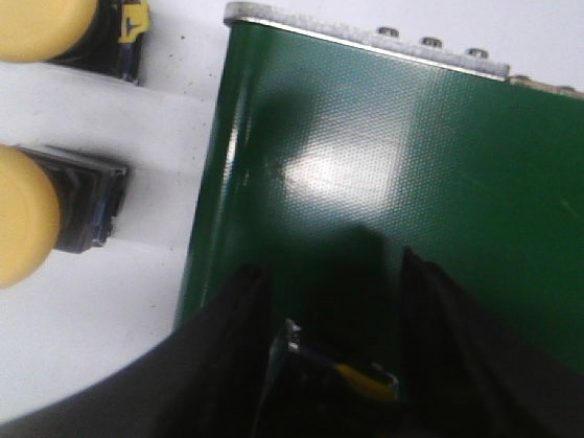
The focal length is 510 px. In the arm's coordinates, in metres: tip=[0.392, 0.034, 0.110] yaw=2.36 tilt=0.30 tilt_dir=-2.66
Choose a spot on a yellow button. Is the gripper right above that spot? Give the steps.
Yellow button: at (28, 200)
Going straight down, the gripper lands at: (321, 290)
Offset right in the picture ≈ -0.075 m
Offset up in the picture ≈ 0.026 m
Picture right, in the arm's axes = (cos(yaw), sin(yaw)) = (cos(2.36), sin(2.36)) = (-0.710, 0.704)
Picture up, in the arm's axes = (-sin(yaw), cos(yaw)) = (-0.704, -0.710)
Move = offset right × picture right + offset up × picture up = -0.075 × (-0.710, 0.704) + 0.026 × (-0.704, -0.710) = (0.035, -0.071) m
New position = tip + move = (0.392, 0.034) + (0.035, -0.071) = (0.427, -0.037) m
Length of the move = √(0.035² + (-0.071)²) = 0.079 m
Lined up (within 0.02 m)? 0.079 ≥ 0.02, so no
